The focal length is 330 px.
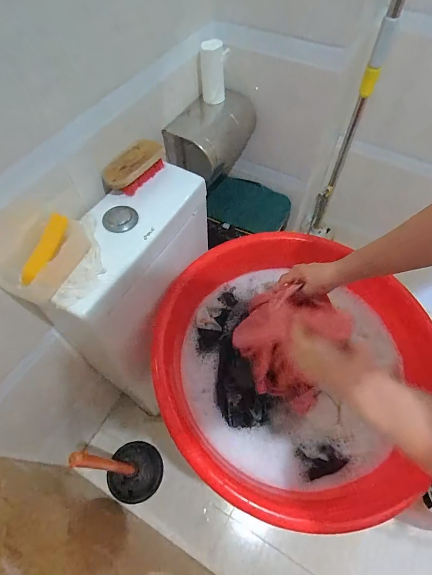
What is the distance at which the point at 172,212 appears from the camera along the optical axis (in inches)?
22.39

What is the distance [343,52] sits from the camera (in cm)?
73.2

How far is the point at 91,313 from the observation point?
478mm

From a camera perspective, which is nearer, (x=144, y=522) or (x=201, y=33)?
(x=201, y=33)

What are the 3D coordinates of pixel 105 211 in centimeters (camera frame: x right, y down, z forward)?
(-18.8, -13.0, 55.8)

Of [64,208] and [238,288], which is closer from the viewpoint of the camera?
[64,208]

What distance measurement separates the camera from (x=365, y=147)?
0.836 m

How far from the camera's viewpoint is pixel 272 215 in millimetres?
969

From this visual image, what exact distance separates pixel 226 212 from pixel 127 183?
0.416 m

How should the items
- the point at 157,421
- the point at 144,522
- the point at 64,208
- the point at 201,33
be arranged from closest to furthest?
the point at 64,208 → the point at 201,33 → the point at 144,522 → the point at 157,421

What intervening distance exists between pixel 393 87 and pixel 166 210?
59.7 cm

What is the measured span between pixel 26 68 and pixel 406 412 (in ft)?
1.803

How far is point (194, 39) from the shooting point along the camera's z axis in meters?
0.620

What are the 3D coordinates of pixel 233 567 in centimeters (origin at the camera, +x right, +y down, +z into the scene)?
(4.7, 74.8, 87.6)

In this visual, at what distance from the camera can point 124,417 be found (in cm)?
104.9

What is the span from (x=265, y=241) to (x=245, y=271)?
8.1 cm

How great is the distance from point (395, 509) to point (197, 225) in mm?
566

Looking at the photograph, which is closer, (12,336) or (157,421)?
(12,336)

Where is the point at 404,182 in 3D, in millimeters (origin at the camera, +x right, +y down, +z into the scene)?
(783, -437, 1368)

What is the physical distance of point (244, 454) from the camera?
56.7cm

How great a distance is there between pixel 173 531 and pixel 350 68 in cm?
126.4

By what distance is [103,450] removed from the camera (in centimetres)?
98.3

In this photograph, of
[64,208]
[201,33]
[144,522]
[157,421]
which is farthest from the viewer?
[157,421]
